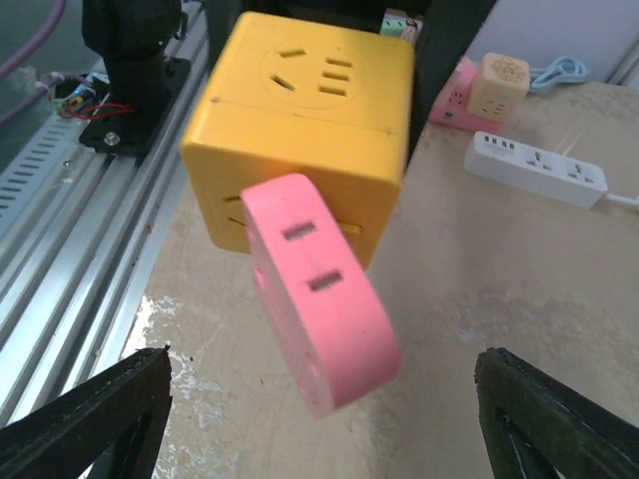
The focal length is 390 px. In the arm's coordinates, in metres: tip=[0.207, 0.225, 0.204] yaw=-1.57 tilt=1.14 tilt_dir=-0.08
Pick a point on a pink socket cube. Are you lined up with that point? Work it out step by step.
Pink socket cube: pixel (329, 319)
Where the gripper would land if lowered straight down: (322, 373)
Gap right in the picture ≈ -0.003 m
Gap up in the picture ≈ 0.001 m
Picture right, in the arm's axes = (cos(yaw), sin(yaw)) = (cos(-1.57), sin(-1.57)) = (0.001, -1.000)
Picture up, in the arm's axes = (-sin(yaw), cos(yaw)) = (1.000, 0.001)
Move = gap right × picture right + gap up × picture up = -0.003 × (0.001, -1.000) + 0.001 × (1.000, 0.001) = (0.001, 0.003) m
New position = tip + move = (0.207, 0.225) + (0.001, 0.003) = (0.208, 0.228) m
Distance to move = √(0.001² + 0.003²) = 0.003 m
Lined up (within 0.02 m)? 0.003 < 0.02, so yes
